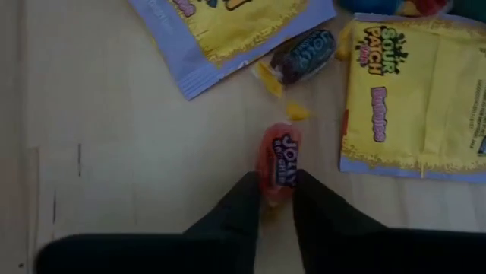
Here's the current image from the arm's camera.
Find the real distance, not the image one, between the yellow packet at (411, 99) and the small red wrapped candy at (280, 161). A rough figure will do. Tell me briefly.
Somewhere around 3 inches.
